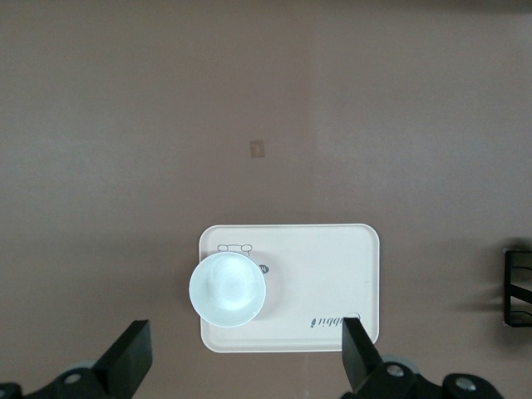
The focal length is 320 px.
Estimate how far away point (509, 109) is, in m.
0.55
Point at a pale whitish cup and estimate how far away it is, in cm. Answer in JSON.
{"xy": [228, 284], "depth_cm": 53.9}
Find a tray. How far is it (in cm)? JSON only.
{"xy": [320, 268], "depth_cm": 55.4}
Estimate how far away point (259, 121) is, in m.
0.55
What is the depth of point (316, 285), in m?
0.56
